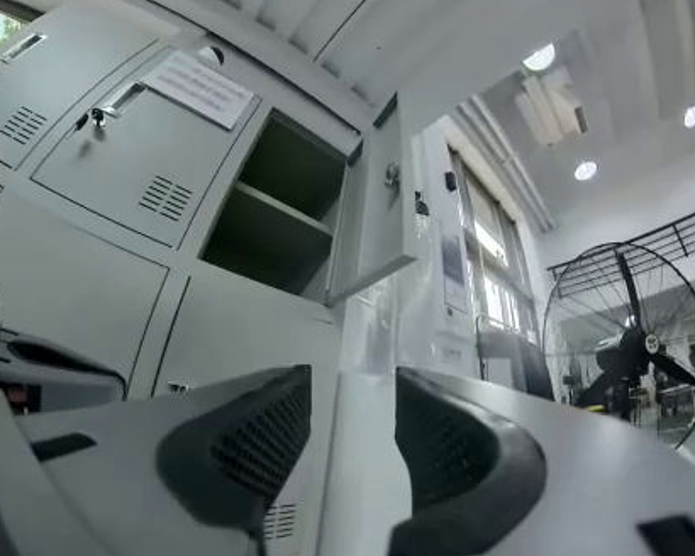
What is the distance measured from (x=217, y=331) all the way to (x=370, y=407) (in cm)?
28.8

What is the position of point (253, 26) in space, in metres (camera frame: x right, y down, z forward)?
(-0.537, -1.364, 0.967)

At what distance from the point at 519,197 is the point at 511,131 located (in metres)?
1.466

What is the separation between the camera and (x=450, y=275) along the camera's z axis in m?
1.769

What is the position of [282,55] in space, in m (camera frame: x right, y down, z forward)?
(-0.369, -1.202, 1.066)

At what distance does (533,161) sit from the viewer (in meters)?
3.921

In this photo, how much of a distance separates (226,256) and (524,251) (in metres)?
5.742

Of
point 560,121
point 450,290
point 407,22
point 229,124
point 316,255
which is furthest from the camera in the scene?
point 560,121

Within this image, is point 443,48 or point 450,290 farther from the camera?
point 450,290

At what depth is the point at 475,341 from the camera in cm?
177.3

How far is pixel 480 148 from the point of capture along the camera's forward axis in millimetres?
3633

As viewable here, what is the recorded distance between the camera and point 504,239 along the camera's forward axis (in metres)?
4.192

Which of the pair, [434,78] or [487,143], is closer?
[434,78]

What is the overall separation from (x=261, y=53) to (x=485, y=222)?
12.541ft

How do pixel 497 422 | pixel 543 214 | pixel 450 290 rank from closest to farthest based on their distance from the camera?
1. pixel 497 422
2. pixel 450 290
3. pixel 543 214

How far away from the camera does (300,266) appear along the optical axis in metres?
0.737

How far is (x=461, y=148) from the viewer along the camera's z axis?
3557mm

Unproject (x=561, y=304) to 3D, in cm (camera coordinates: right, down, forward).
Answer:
(423.3, 64.0, 422.0)

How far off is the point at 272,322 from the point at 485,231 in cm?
396.0

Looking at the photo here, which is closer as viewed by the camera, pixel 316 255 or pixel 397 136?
pixel 397 136

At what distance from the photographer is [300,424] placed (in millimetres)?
102

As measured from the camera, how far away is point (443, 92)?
1093 mm

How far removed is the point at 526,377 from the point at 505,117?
4.060 m
